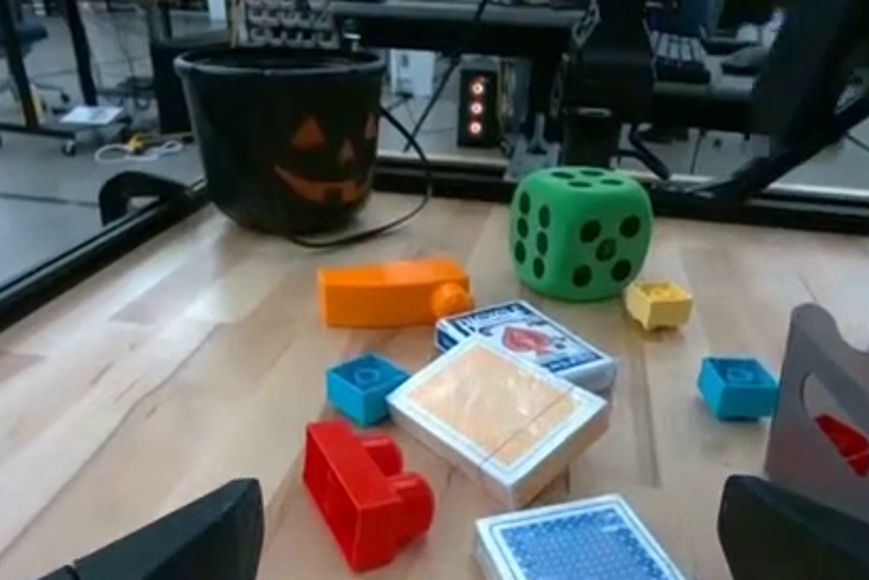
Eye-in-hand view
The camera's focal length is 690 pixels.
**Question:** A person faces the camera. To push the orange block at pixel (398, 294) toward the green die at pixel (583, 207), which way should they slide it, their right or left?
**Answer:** left

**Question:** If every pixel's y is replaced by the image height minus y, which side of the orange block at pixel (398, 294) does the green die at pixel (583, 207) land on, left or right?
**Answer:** right

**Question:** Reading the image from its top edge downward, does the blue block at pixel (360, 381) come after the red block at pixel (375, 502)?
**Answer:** no

